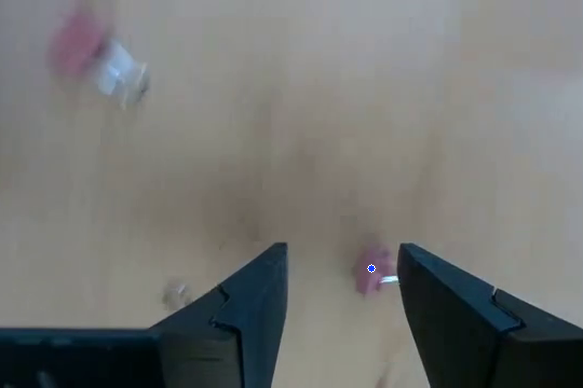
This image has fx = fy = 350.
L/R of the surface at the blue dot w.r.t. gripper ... Right
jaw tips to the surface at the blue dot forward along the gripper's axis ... 0.010 metres
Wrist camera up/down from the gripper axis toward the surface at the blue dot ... Down
